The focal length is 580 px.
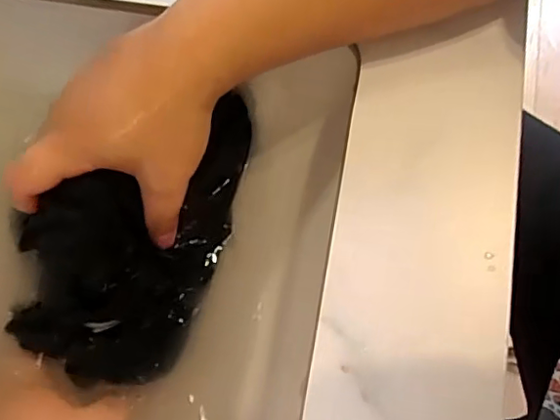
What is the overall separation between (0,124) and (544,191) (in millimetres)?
479

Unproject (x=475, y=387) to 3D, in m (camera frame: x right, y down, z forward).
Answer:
(0.092, 0.083, 0.276)

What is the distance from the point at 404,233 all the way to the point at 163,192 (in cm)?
13.3

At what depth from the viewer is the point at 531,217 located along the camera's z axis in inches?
22.05

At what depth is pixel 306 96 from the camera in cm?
37.7

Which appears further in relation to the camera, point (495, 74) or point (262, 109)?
point (262, 109)

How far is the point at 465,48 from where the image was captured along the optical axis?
13.19 inches

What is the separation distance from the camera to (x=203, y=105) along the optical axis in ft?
1.01

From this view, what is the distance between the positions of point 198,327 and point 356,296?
0.14 metres

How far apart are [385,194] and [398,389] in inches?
3.92

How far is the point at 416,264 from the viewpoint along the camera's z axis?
0.30m

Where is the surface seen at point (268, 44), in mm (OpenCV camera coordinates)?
(-6, -85, 299)

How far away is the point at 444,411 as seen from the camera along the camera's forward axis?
0.899ft

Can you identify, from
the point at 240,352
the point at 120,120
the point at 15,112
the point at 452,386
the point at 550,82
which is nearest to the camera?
the point at 452,386

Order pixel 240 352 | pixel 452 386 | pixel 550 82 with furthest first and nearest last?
pixel 550 82, pixel 240 352, pixel 452 386

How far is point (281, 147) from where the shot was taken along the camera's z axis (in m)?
0.39

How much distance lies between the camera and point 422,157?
0.32 metres

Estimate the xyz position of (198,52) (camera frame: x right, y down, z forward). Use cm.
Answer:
(-4.1, -8.0, 29.7)

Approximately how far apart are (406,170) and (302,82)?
102mm

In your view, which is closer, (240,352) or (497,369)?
(497,369)

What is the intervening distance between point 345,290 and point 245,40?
0.14m

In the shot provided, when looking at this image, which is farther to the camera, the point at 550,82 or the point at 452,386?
the point at 550,82

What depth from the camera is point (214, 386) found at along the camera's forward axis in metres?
0.37
